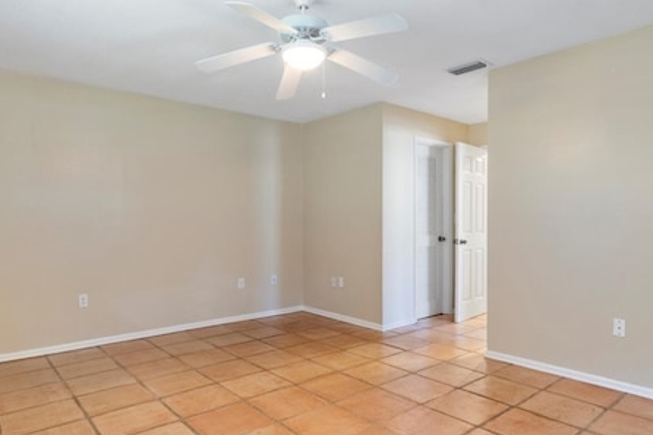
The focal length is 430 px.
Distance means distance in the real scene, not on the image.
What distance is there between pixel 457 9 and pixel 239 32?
1381mm

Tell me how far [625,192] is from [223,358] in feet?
10.9

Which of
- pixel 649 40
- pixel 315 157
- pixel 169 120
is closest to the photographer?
pixel 649 40

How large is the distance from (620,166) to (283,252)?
3.71 m

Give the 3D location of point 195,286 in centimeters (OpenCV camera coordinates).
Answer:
(-141, 75, 476)

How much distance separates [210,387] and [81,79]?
2.91m

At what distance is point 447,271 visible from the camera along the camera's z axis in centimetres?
525

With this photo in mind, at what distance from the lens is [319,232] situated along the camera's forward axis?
5394 millimetres

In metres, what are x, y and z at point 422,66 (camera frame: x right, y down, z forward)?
(0.78, -1.21, 3.52)

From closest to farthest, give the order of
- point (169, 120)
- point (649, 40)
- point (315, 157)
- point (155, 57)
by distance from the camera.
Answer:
point (649, 40), point (155, 57), point (169, 120), point (315, 157)

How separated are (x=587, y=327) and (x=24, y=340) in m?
4.51

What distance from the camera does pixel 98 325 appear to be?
4158mm

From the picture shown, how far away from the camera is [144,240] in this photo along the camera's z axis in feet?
14.6

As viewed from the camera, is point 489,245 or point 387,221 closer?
point 489,245

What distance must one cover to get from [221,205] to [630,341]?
401 cm

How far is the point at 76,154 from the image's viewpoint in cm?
408

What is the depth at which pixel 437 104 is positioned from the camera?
4.63 m

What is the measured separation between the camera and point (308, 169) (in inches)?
220

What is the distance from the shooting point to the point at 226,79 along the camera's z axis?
12.9ft

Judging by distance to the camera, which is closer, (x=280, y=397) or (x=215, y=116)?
(x=280, y=397)

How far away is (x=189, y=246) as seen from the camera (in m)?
4.74

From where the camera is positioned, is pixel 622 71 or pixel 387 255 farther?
pixel 387 255

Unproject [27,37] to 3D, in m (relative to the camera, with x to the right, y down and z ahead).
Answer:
(-2.02, -1.21, 3.10)
